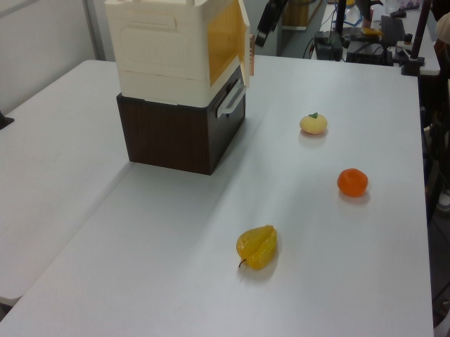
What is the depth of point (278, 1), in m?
0.911
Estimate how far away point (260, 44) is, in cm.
96.9
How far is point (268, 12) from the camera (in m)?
0.901
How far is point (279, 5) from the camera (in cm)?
91.7
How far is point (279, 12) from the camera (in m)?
0.936
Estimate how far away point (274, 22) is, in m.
0.938
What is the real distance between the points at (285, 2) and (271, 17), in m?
0.079
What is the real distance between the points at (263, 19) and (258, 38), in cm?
5.5
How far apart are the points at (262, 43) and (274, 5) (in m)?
0.092
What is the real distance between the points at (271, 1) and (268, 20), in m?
0.043
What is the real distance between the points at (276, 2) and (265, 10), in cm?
3.7
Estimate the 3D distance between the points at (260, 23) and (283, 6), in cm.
6.8
